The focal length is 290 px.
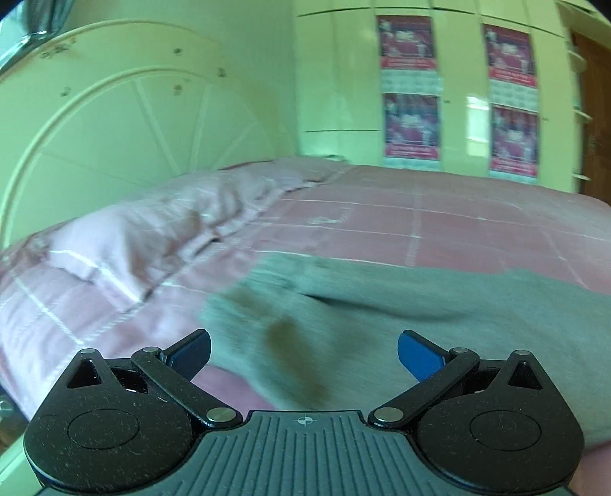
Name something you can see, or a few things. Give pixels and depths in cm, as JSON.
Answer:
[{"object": "pillow", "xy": [145, 244], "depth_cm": 38.6}, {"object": "bed", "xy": [458, 213], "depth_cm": 58.3}, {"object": "wardrobe doors", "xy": [339, 76], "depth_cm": 165.2}]

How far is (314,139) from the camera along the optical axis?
1.917 meters

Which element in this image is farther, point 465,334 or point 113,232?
point 113,232

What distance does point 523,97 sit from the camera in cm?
125.1

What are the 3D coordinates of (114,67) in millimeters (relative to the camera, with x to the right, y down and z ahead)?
(-563, -585, 547)

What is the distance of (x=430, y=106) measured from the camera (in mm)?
1548

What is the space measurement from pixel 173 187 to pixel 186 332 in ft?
1.774

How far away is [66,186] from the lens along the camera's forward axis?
1.710 feet

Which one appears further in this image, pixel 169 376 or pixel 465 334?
pixel 465 334

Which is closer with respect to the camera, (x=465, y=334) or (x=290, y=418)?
(x=290, y=418)

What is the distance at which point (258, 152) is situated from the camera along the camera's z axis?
137.3 cm

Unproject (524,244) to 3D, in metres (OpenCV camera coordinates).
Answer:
(0.407, -0.041, 0.423)

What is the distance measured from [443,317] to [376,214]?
380 millimetres

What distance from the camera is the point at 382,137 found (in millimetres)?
1757

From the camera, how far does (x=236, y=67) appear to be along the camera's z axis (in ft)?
3.516

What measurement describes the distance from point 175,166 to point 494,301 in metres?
0.981

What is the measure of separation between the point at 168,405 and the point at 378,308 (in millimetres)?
204

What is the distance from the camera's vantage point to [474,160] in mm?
1597
